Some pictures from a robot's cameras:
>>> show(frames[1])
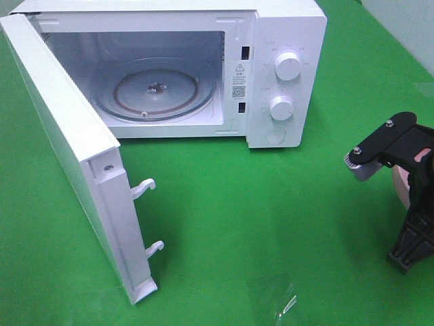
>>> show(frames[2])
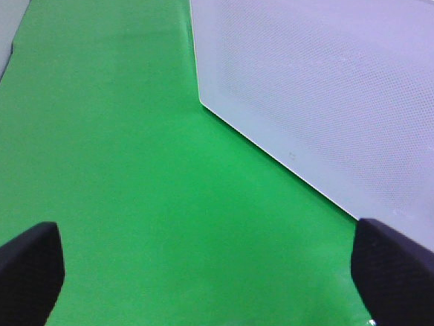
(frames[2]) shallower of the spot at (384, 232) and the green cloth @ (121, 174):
the spot at (384, 232)
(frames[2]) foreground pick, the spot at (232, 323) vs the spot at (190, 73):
the spot at (232, 323)
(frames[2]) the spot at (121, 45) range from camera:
68.1 cm
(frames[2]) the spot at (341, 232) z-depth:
41.2 cm
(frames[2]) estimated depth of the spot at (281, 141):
44.2 cm
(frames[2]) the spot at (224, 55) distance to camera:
43.5 cm
